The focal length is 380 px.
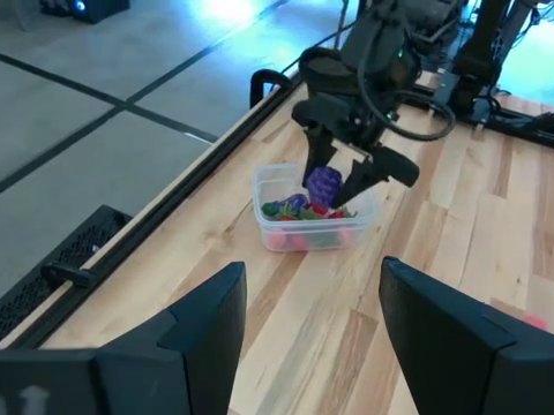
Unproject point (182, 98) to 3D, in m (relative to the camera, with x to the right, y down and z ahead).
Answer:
(-0.606, -0.701, 2.405)

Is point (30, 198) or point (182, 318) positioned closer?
point (182, 318)

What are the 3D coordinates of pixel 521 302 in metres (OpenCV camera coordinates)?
(0.351, 0.137, 0.533)

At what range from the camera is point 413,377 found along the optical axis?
0.084m

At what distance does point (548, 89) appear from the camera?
105.50 inches

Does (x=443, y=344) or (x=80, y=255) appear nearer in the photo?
(x=443, y=344)

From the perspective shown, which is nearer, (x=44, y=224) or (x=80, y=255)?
(x=80, y=255)

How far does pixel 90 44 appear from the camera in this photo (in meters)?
2.887

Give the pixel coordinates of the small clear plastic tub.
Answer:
(309, 210)

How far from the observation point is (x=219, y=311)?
7.5 centimetres

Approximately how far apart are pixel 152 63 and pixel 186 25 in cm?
75.1

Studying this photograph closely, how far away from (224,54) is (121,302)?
272.5cm

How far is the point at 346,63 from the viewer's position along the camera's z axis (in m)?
0.420

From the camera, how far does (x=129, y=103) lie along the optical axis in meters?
2.329

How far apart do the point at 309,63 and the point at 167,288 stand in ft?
1.840

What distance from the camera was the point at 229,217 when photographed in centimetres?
61.4

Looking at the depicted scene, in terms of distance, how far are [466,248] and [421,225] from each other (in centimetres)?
7.7

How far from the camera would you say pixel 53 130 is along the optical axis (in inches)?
82.52
